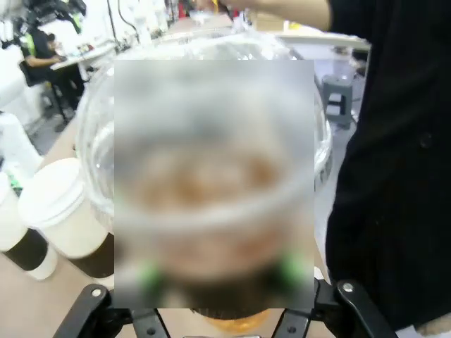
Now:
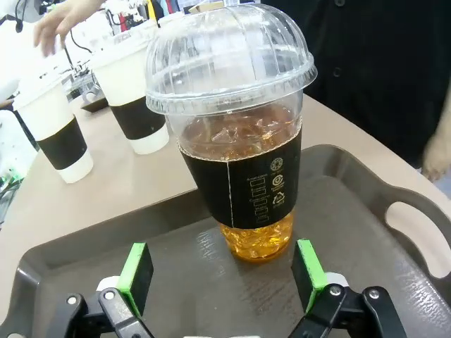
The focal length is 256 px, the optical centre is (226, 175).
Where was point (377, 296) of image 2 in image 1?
on the gripper
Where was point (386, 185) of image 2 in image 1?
out of view
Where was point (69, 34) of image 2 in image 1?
[116, 4]
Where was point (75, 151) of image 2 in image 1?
[33, 263]
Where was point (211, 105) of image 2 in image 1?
moved
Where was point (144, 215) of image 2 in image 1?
out of view
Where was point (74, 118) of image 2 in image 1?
[28, 231]
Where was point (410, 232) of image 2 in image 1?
out of view
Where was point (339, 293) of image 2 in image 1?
on the gripper
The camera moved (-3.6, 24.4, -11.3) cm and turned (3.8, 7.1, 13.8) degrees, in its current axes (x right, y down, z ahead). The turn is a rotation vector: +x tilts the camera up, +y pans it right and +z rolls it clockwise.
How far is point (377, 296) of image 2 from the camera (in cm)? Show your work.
Same point in image 1: it moves with the camera, so can't triangulate
Depth ≈ 8.0 cm
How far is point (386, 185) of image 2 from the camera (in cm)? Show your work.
Same point in image 1: out of view, so can't triangulate
Depth ≈ 20.1 cm
